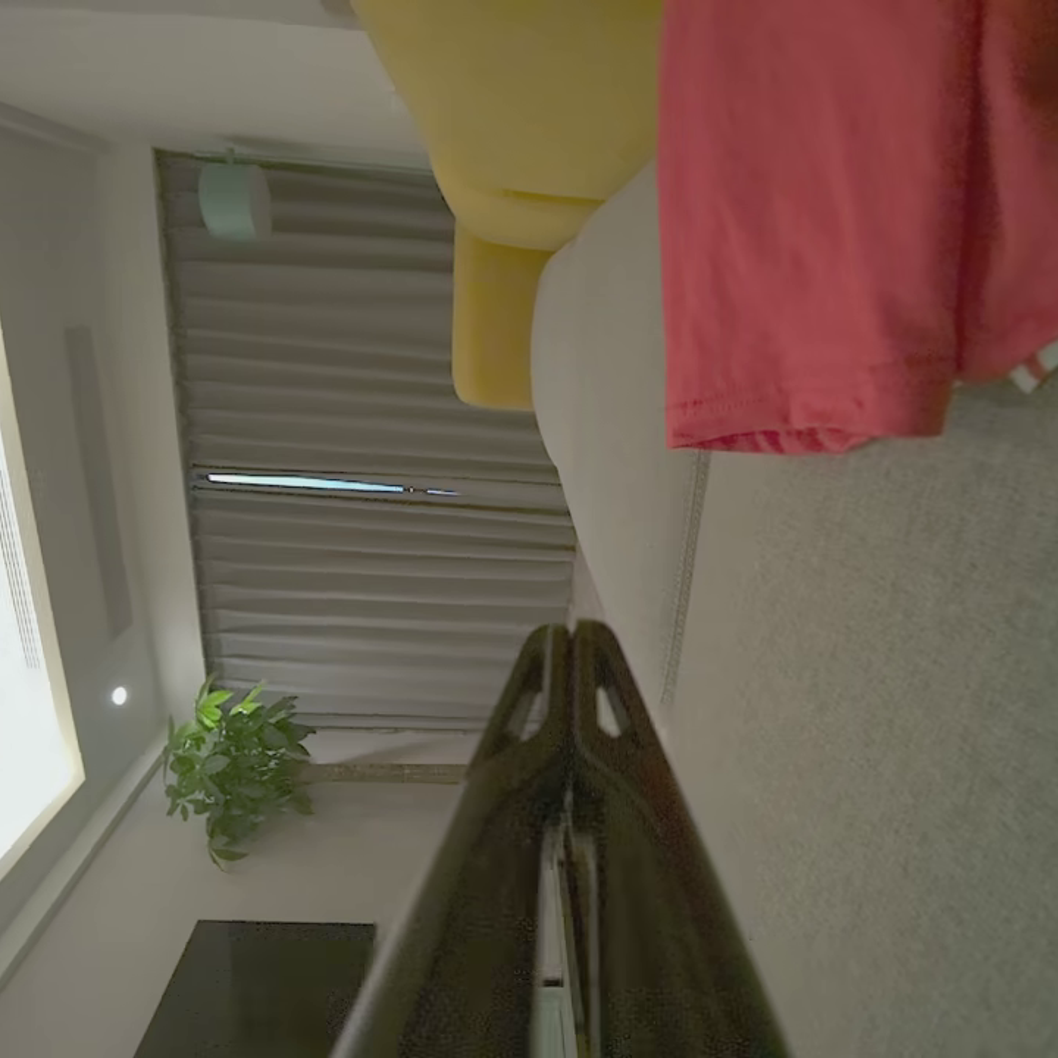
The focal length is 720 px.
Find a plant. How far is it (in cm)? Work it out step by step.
Position in the image: (231, 754)
Edge pixels: (236, 860), (239, 700)
Apparent span = sqrt((239 - 236)**2 + (860 - 700)**2) = 160 px
True span ~ 73.4 cm
Distance = focal length * true span / apparent span = 720 * 73.4 / 160 = 330.3 cm
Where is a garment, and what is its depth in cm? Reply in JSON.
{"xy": [904, 240], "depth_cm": 15.1}
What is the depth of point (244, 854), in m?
3.292
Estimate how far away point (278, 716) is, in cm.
343.7
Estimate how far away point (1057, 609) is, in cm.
14.6
